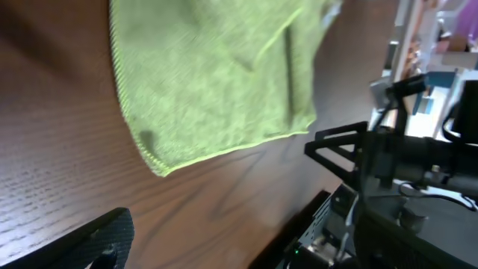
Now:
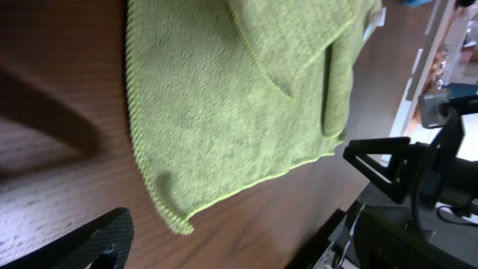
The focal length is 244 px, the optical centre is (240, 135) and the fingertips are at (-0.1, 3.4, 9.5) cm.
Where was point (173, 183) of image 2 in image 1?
[155, 140]
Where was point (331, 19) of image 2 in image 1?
[282, 8]
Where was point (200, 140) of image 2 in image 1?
[175, 107]
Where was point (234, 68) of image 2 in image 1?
[200, 48]
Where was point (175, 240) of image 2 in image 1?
[162, 193]
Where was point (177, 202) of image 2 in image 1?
[160, 157]
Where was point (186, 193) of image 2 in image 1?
[167, 150]
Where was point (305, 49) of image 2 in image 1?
[262, 34]
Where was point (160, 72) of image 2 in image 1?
[138, 48]
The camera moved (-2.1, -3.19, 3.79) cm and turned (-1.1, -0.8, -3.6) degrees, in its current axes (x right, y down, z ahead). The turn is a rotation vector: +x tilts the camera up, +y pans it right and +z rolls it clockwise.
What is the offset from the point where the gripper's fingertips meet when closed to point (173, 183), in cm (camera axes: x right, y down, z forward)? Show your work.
Same point in image 1: (155, 140)
Lens distortion: small
Without the rotation = (155, 140) rotated by (1.1, 0.8, 3.6) degrees = (159, 130)
Parallax in y = 130 - 183 = -53 px
Pixels from centre = 130 - 135 = -5 px
Depth = (focal length × move down - pixels from centre × move ahead) / parallax = (244 × (-3.19) - (-5) × 3.79) / (-53) = (-778.36 - (-18.95)) / (-53) = -759.41 / (-53) = 14.3 cm
Right of the camera = (x - centre x) × depth / focal length = (173 - 240) × 14.3 / 244 = -3.9 cm
Down from the camera = (y - centre y) × depth / focal length = (183 - 135) × 14.3 / 244 = 2.8 cm
From the fingertips = (right, down, depth) - fingertips = (-3.9, 2.8, 14.3) - (-0.1, 3.4, 9.5) = (-3.8, -0.6, 4.8) cm
Between the fingers? no
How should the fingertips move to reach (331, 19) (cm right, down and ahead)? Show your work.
Same point in image 1: (282, 8)
Lens distortion: small
Without the rotation = (282, 8) rotated by (1.1, 0.8, 3.6) degrees = (294, 5)
Parallax in x = 294 - 331 = -37 px
Pixels from centre = 294 - 240 = 54 px
Depth = (focal length × move right - pixels from centre × move ahead) / parallax = (244 × (-2.1) - 54 × 3.79) / (-37) = (-512.4 - 204.66) / (-37) = -717.06 / (-37) = 19.4 cm
Right of the camera = (x - centre x) × depth / focal length = (331 - 240) × 19.4 / 244 = 7.2 cm
Down from the camera = (y - centre y) × depth / focal length = (19 - 135) × 19.4 / 244 = -9.2 cm
From the fingertips = (right, down, depth) - fingertips = (7.2, -9.2, 19.4) - (-0.1, 3.4, 9.5) = (7.3, -12.6, 9.9) cm
Between the fingers? no
